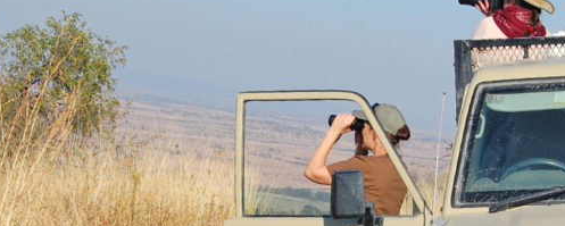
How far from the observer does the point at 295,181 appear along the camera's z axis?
8.39 metres

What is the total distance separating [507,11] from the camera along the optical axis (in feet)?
22.0

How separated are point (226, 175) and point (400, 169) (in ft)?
22.8

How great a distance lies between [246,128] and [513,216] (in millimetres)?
1370

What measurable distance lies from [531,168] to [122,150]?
21.0ft

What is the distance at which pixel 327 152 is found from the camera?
21.2 ft

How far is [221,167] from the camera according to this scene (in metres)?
12.1

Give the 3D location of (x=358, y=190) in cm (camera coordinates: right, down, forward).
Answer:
(29, 29, 465)

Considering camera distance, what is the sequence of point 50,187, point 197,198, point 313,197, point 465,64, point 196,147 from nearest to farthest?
point 465,64
point 313,197
point 50,187
point 197,198
point 196,147

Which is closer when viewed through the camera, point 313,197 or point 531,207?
point 531,207

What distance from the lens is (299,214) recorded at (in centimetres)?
546

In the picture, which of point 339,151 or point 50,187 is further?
point 50,187

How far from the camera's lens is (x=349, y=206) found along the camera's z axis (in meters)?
4.66

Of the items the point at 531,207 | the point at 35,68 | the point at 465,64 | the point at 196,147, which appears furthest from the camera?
the point at 35,68

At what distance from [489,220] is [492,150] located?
1.64 feet

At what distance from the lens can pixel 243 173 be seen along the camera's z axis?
526 centimetres

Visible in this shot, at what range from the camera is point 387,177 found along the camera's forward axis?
6.93 m

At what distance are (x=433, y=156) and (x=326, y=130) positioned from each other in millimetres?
649

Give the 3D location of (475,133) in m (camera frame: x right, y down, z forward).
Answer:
(0.77, 0.08, 4.85)

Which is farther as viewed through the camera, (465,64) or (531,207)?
(465,64)

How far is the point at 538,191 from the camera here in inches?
178

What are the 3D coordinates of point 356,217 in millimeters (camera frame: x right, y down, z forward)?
(297, 420, 4910)

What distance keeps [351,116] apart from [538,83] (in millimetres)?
1417
